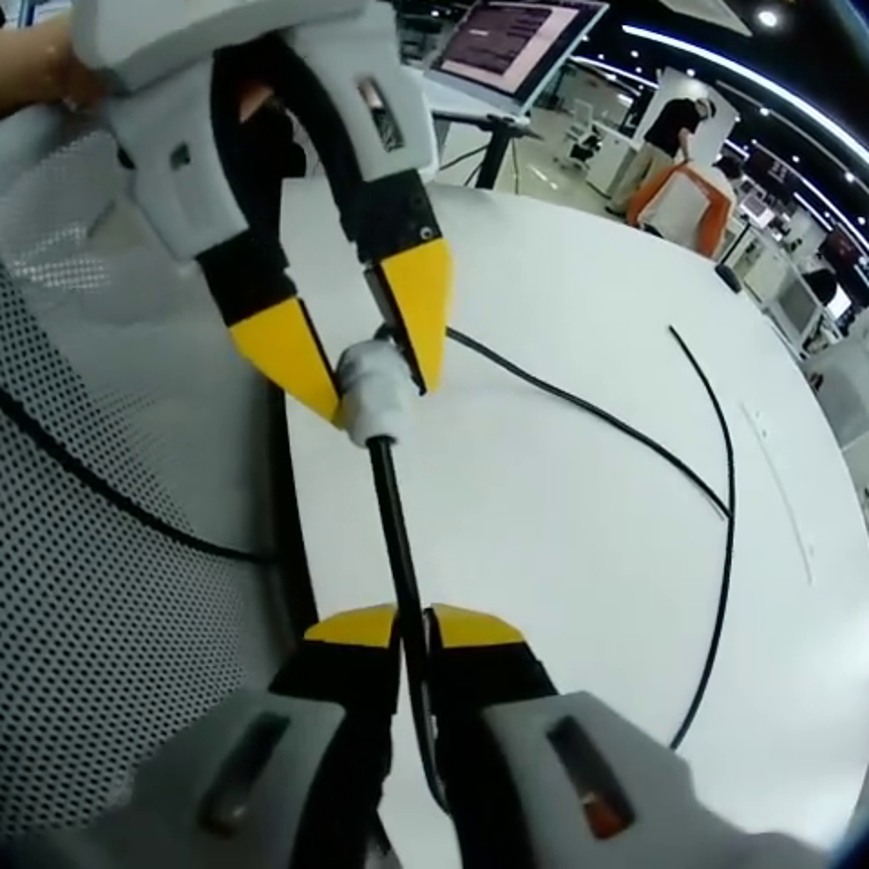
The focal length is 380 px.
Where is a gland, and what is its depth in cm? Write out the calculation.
Position in the image: (370, 391)
Edges: (341, 404), (411, 374)
Size in pixels = √((411 − 341)² + (404 − 374)²) = 76 px
Physical size ≈ 2.3 cm
Distance from the camera = focal length × physical size ÷ size in pixels = 380 × 2.3 ÷ 76 = 11.5 cm
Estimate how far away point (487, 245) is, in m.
0.417
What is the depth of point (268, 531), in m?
0.211
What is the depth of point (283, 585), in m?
0.196
